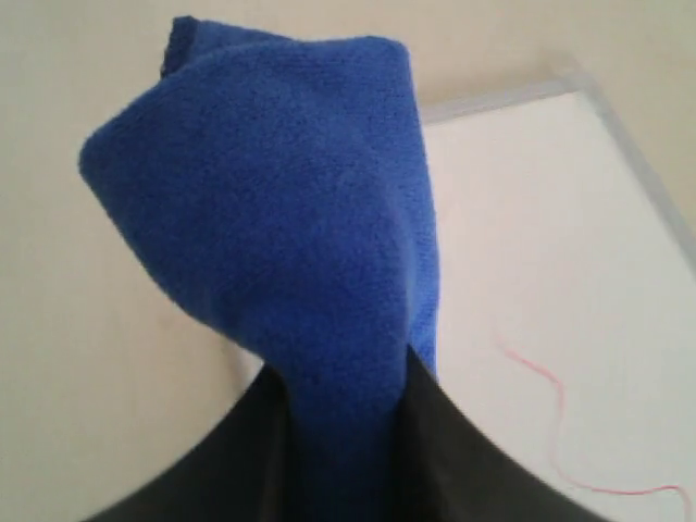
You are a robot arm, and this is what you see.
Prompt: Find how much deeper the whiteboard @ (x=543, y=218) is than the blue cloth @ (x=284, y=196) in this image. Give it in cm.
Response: 25.9 cm

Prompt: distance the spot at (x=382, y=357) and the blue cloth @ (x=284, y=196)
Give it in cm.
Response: 3.1 cm

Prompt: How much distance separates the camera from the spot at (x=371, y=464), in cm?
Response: 7.2 cm

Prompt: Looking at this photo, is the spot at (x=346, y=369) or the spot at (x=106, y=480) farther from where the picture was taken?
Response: The spot at (x=106, y=480)

